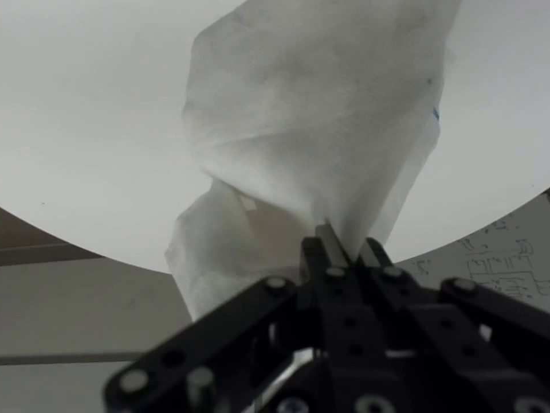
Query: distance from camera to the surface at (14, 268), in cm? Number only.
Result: 199.0
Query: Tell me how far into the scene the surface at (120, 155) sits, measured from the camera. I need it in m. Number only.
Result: 0.557
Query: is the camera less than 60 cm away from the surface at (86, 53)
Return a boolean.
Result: true
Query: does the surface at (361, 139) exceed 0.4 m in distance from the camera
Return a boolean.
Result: false
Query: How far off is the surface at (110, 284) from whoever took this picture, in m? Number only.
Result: 1.837
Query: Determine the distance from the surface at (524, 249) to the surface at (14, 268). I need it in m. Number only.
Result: 2.180
